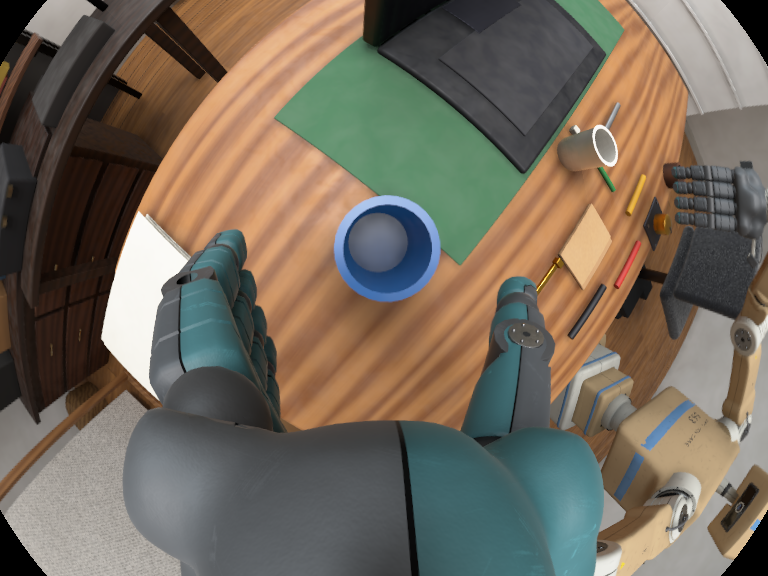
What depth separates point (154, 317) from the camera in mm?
329

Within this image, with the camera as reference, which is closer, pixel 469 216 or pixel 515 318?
pixel 515 318

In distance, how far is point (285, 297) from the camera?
1.207 ft

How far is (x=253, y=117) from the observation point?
11.99 inches

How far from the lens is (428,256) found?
0.816 feet

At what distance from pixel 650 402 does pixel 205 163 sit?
1.130m

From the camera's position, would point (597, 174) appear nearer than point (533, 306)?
No

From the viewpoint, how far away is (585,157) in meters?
0.298

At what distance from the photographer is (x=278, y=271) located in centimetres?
35.9

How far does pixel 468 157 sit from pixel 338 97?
8.12 inches

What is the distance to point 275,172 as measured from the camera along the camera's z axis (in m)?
0.328

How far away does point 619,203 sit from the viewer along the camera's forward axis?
38.7cm

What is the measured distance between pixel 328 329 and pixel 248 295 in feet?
0.799

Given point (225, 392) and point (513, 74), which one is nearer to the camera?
point (225, 392)

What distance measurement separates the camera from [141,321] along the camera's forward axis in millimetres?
327

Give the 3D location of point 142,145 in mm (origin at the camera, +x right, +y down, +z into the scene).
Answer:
(-1179, -696, 787)

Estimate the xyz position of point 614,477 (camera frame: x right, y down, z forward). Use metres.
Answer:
(0.607, 0.499, 0.384)

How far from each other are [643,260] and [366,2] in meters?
0.741

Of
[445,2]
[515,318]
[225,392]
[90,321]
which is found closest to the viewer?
[225,392]

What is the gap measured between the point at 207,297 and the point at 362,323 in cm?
32.2

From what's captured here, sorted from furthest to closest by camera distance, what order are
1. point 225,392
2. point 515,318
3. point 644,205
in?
point 644,205, point 515,318, point 225,392

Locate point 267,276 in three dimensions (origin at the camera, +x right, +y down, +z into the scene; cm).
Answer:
(-16.7, -1.7, 35.9)

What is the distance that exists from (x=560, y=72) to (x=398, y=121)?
349 mm
